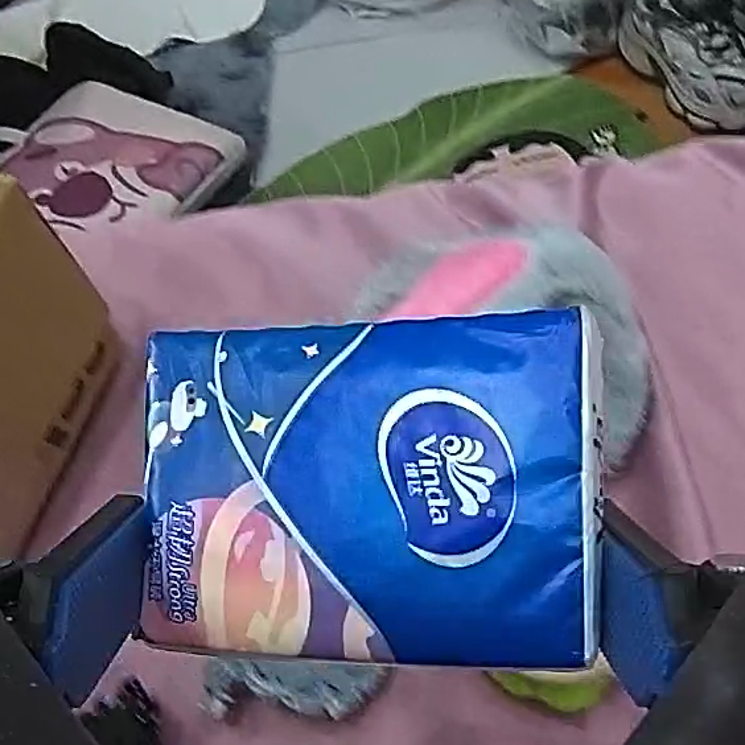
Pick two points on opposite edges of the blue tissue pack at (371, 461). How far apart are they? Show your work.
True size ≈ 4.4 cm
Edges: (370, 324), (374, 660)
Apparent size = √((374 − 370)² + (660 − 324)²) = 336 px
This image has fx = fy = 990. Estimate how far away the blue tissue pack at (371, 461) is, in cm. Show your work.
Depth = focal length × true size / apparent size = 990 × 4.4 / 336 = 13.0 cm
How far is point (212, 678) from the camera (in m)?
0.283
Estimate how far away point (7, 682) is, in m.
0.071
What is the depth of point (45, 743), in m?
0.063
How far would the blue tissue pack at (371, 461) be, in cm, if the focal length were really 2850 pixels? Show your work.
Depth = focal length × true size / apparent size = 2850 × 4.4 / 336 = 37.3 cm
